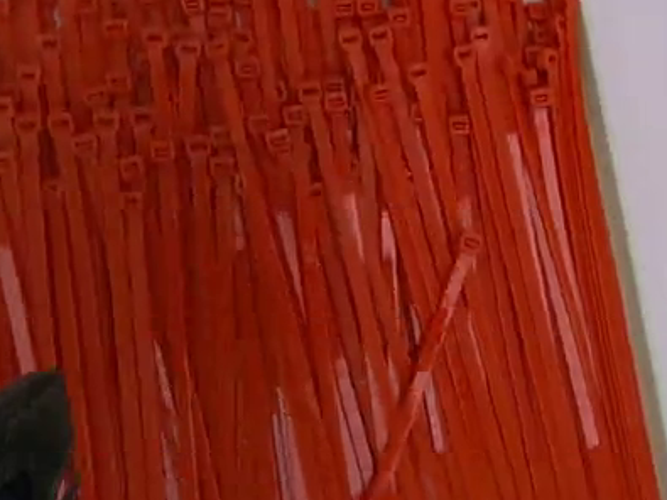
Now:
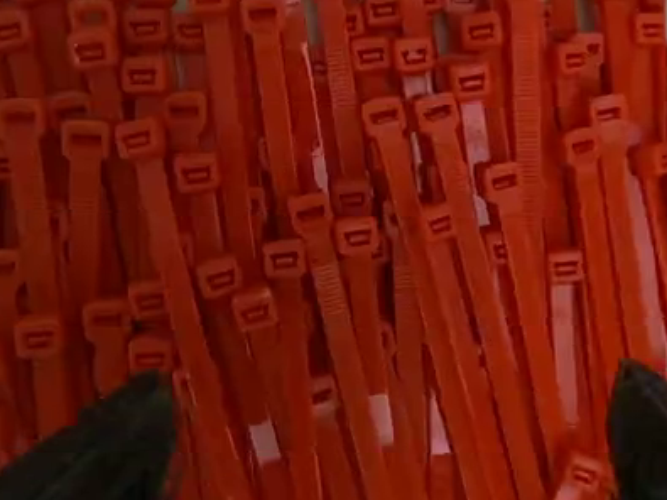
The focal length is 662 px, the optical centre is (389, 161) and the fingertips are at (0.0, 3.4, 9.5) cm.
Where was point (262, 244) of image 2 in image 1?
[282, 107]
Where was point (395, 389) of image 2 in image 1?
[359, 192]
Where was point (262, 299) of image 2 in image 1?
[282, 134]
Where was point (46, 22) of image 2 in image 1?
out of view
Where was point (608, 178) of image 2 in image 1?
[482, 73]
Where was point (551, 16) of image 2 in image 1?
out of view
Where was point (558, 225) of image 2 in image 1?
[453, 100]
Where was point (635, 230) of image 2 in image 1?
[501, 104]
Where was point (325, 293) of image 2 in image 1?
[317, 133]
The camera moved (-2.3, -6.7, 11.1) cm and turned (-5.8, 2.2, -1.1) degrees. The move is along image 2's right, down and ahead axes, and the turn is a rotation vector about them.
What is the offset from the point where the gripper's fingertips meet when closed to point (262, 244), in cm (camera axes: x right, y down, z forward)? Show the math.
Match in image 1: (282, 107)
Lens distortion: small
With the camera's turn undone = (282, 107) rotated by (5.8, -2.2, 1.1) degrees = (256, 36)
Disparity in y = 36 - 244 = -208 px
Pixels from centre = 36 - 161 = -125 px
Depth = (focal length · move down - pixels from centre · move ahead) / disparity = (662 · (-6.7) - (-125) · 11.1) / (-208) = (-4435.4 - (-1387.5)) / (-208) = -3047.9 / (-208) = 14.7 cm
Right of the camera = (x - centre x) · depth / focal length = (262 - 389) · 14.7 / 662 = -2.8 cm
Down from the camera = (y - centre y) · depth / focal length = (244 - 161) · 14.7 / 662 = 1.8 cm
Offset = (right, down, depth) - fingertips = (-2.8, 1.8, 14.7) - (0.0, 3.4, 9.5) = (-2.8, -1.6, 5.2) cm
Between the fingers? no
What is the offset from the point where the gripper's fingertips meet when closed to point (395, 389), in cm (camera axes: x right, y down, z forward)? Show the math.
Match in image 1: (359, 192)
Lens distortion: small
With the camera's turn undone = (359, 192) rotated by (5.8, -2.2, 1.1) degrees = (333, 124)
Disparity in y = 124 - 389 = -265 px
Pixels from centre = 124 - 161 = -37 px
Depth = (focal length · move down - pixels from centre · move ahead) / disparity = (662 · (-6.7) - (-37) · 11.1) / (-265) = (-4435.4 - (-410.7)) / (-265) = -4024.7 / (-265) = 15.2 cm
Right of the camera = (x - centre x) · depth / focal length = (395 - 389) · 15.2 / 662 = 0.1 cm
Down from the camera = (y - centre y) · depth / focal length = (389 - 161) · 15.2 / 662 = 5.2 cm
Offset = (right, down, depth) - fingertips = (0.1, 5.2, 15.2) - (0.0, 3.4, 9.5) = (0.1, 1.8, 5.7) cm
Between the fingers? no
